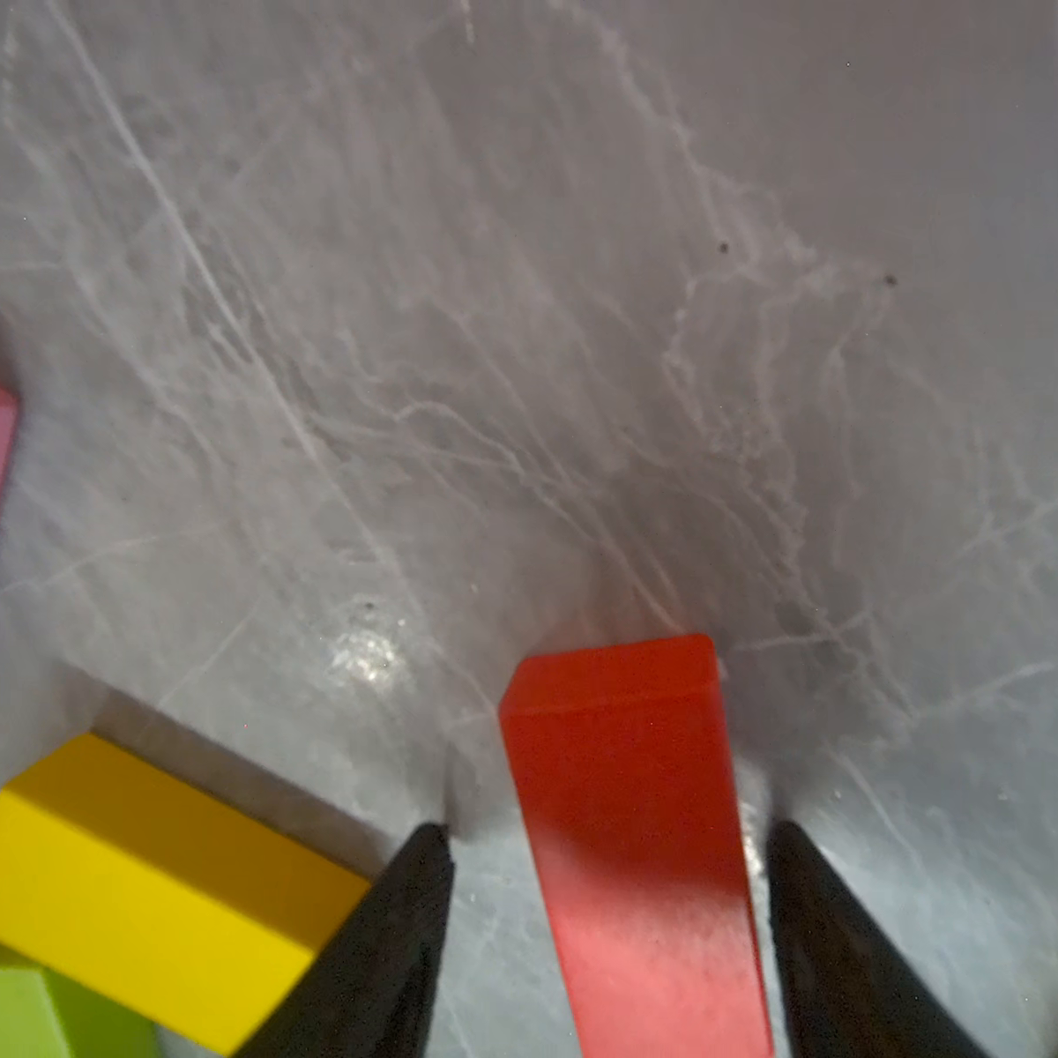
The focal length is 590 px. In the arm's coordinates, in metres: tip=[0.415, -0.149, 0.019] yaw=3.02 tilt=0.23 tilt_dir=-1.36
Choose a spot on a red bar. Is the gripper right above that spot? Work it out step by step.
Red bar: at (636, 732)
Going straight down, the gripper lands at: (603, 862)
Error right in the image ≈ 0.005 m
Error up in the image ≈ 0.028 m
Image right, in the arm's axes = (cos(yaw), sin(yaw)) = (cos(3.02), sin(3.02)) = (-0.993, 0.121)
Image up, in the arm's axes = (-sin(yaw), cos(yaw)) = (-0.121, -0.993)
Move = error right × image right + error up × image up = 0.005 × (-0.993, 0.121) + 0.028 × (-0.121, -0.993) = (-0.008, -0.027) m
Target = tip + move = (0.415, -0.149) + (-0.008, -0.027) = (0.407, -0.176) m
Length of the move = √((-0.008)² + (-0.027)²) = 0.028 m
Lined up (within 0.02 m)? 0.028 ≥ 0.02, so no
